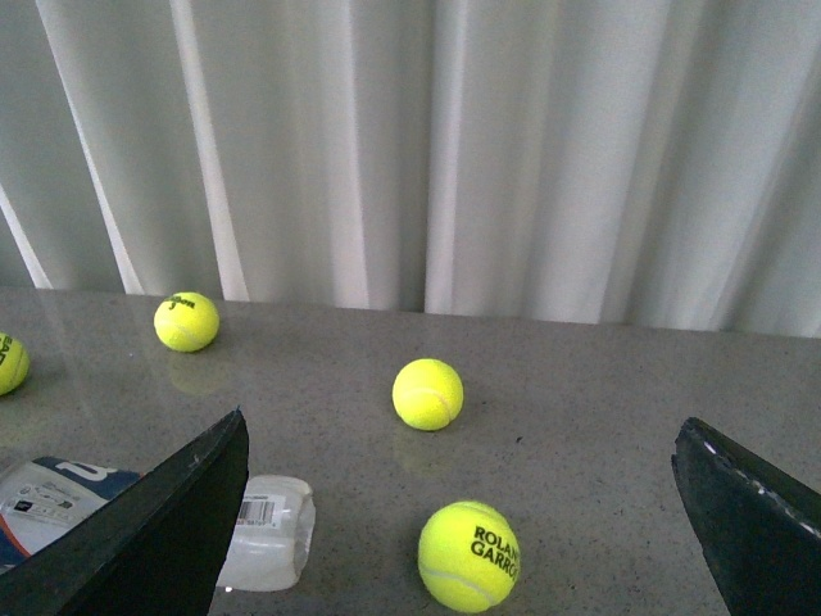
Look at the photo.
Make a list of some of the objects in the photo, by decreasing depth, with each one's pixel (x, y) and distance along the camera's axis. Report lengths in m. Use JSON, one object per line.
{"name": "yellow tennis ball", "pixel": [185, 321], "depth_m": 0.562}
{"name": "yellow tennis ball", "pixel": [14, 358], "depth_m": 0.521}
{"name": "yellow tennis ball", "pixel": [427, 394], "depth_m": 0.462}
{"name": "clear plastic tube", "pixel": [41, 498], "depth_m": 0.319}
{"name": "yellow tennis ball", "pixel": [470, 557], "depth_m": 0.316}
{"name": "clear plastic tube", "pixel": [268, 551], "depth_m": 0.305}

